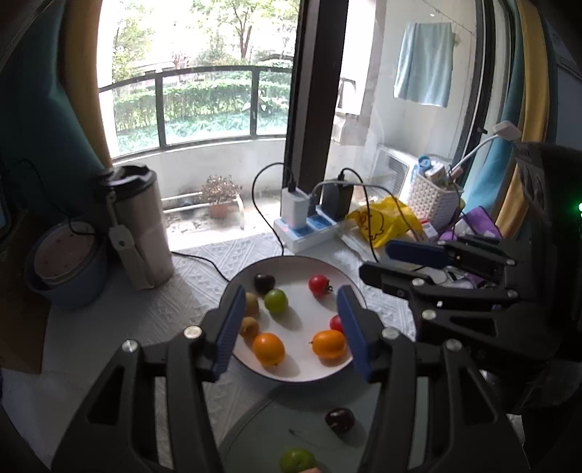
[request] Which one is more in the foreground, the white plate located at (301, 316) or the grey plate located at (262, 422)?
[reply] The grey plate
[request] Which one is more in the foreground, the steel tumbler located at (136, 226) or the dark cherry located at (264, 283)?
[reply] The steel tumbler
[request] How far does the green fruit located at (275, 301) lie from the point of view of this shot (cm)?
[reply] 26cm
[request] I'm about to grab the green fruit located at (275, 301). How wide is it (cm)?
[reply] 3cm
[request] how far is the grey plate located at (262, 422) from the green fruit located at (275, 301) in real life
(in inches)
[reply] 6in
